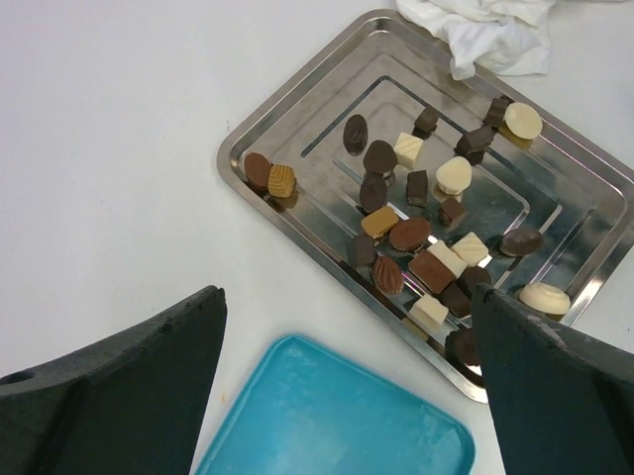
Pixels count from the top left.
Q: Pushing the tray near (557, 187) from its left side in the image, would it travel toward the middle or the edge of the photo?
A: the edge
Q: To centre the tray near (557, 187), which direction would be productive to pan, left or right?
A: right
